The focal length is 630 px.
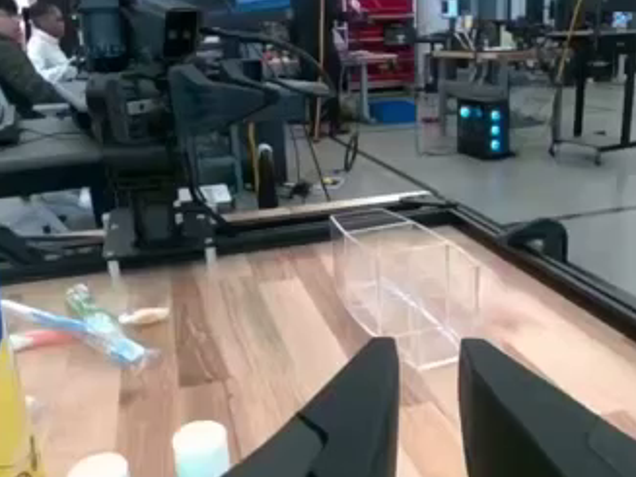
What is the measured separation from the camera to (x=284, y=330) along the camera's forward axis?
0.56m

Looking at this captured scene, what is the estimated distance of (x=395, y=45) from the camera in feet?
17.29

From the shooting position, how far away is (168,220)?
73.8 centimetres

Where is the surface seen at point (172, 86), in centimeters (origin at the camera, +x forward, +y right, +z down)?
(54.2, -12.1, -12.7)

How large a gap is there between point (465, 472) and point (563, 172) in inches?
182.01

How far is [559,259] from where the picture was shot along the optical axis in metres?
0.64

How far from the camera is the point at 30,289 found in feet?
2.31

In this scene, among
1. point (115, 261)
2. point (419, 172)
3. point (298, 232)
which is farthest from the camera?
point (419, 172)

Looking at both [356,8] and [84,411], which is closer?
[84,411]

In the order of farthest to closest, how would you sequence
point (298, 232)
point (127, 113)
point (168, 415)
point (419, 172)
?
point (419, 172) > point (298, 232) > point (127, 113) > point (168, 415)

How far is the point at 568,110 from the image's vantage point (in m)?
5.45

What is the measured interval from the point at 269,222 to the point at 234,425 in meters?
0.45

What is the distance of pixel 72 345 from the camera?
0.57 metres

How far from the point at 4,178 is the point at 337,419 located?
3.839ft

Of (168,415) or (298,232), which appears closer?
(168,415)

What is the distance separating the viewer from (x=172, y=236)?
0.75 metres

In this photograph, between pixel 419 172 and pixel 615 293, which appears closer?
pixel 615 293

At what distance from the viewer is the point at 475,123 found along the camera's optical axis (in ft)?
16.15

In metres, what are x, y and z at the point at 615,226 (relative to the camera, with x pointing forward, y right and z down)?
(3.383, 1.665, -0.065)

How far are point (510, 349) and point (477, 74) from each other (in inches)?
193.72

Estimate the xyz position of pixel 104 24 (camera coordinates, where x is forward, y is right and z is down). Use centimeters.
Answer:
(59.2, -19.3, -19.4)

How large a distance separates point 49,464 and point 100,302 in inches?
10.32

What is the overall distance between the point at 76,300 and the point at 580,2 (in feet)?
15.73
